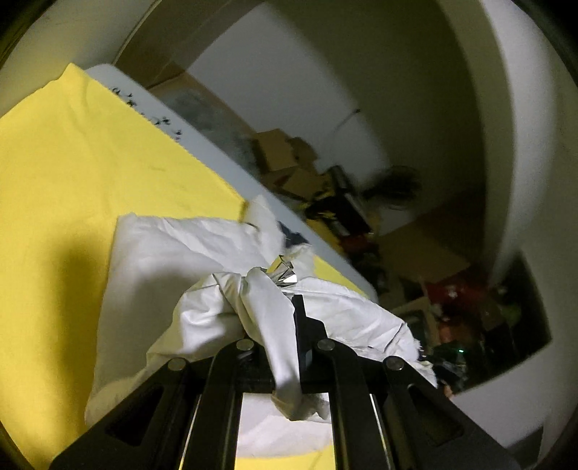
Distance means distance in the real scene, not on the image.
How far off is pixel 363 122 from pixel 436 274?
5.389ft

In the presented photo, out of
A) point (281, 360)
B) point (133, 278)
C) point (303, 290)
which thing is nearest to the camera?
point (281, 360)

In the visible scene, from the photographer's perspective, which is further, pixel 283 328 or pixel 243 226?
pixel 243 226

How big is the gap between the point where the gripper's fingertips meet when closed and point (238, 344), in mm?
52

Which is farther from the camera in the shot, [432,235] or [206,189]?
[432,235]

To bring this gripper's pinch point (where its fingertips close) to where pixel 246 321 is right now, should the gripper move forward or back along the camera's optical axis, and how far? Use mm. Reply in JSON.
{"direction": "back", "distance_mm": 38}

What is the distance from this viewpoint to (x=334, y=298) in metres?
0.151

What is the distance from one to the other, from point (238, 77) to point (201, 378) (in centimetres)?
183.8

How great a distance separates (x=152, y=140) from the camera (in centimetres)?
36.4

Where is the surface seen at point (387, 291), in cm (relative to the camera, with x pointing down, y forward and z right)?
(50.7, 210.5, 107.0)

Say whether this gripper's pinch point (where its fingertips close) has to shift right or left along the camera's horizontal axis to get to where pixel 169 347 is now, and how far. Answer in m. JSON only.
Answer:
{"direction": "left", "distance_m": 0.054}

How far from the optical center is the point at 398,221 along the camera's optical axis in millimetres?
2411

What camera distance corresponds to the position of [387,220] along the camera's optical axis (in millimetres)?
2409

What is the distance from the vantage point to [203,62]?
1.213 metres

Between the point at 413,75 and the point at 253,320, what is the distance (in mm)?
2033

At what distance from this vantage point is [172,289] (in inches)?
9.04

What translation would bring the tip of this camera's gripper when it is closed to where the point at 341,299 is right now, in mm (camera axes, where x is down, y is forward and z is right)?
(7, 24, 42)

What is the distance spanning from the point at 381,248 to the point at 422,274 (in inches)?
25.29

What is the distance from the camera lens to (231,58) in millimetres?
1207

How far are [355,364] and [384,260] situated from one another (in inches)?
103.81

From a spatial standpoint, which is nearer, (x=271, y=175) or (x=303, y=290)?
(x=303, y=290)

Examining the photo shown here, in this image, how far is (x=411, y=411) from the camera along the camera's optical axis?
4.3 centimetres

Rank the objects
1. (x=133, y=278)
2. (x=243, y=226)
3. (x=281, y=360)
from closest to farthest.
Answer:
(x=281, y=360) → (x=133, y=278) → (x=243, y=226)

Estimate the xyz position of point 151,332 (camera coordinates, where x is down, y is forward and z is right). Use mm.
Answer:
(96, 196, -142)

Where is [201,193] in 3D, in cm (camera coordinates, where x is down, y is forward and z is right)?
(-9.9, 42.8, -16.6)

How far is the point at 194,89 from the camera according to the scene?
123.6 centimetres

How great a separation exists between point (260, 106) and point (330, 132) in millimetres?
607
